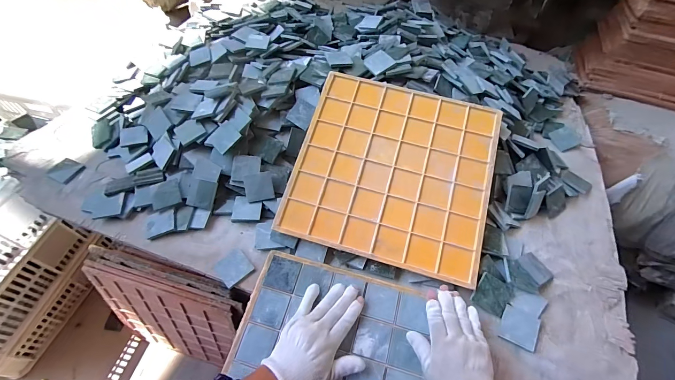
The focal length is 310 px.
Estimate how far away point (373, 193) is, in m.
0.556
